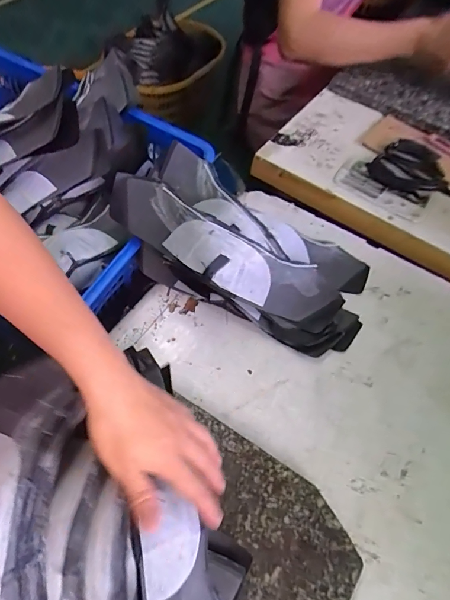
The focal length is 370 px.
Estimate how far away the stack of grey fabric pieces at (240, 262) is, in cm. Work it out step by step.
Endpoints: (114, 178), (356, 334)
Actual size ~ 40.7 cm
Size in pixels = sqrt((356 - 114)**2 + (334 - 178)**2) = 288 px
Distance from the camera = focal length * actual size / size in pixels = 370 * 40.7 / 288 = 52.3 cm
